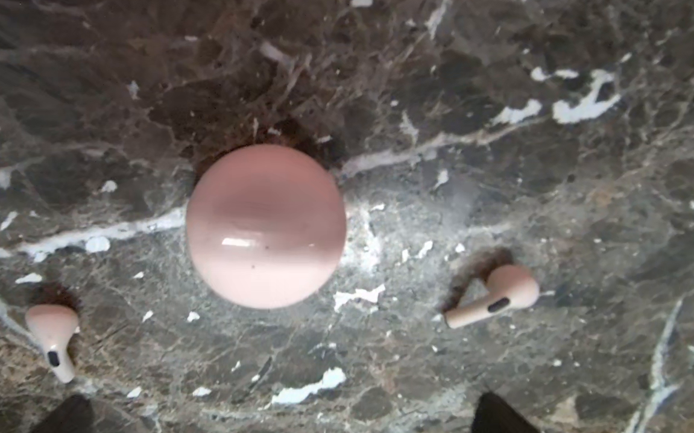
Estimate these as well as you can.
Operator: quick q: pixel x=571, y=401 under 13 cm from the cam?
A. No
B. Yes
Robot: A
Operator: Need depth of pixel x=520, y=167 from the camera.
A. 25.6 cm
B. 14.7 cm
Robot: B
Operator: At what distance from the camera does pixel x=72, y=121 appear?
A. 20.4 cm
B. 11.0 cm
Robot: B
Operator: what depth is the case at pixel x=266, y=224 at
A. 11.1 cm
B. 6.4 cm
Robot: A
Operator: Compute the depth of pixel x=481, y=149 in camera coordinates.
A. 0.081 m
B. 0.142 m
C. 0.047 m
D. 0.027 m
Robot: B
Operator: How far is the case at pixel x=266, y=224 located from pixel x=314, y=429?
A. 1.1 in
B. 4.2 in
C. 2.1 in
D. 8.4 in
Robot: B
